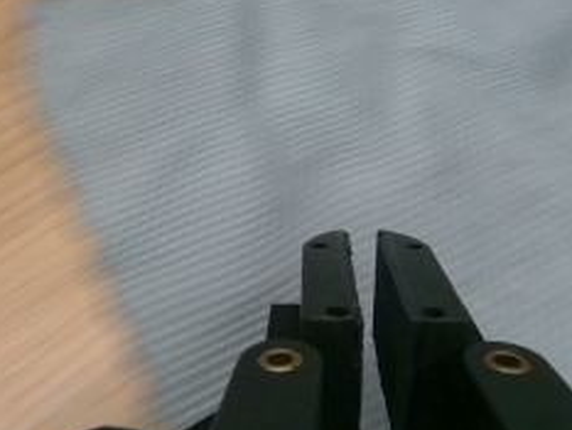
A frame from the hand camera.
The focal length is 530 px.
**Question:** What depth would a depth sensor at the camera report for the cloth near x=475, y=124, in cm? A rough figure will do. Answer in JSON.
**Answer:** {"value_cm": 21}

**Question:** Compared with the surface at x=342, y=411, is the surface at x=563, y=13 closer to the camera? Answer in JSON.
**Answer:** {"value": false}

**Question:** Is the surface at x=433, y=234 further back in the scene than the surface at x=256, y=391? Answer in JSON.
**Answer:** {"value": true}

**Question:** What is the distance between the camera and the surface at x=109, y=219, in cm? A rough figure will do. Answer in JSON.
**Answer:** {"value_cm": 19}

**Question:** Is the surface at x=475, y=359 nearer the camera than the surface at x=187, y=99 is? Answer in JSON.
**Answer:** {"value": true}

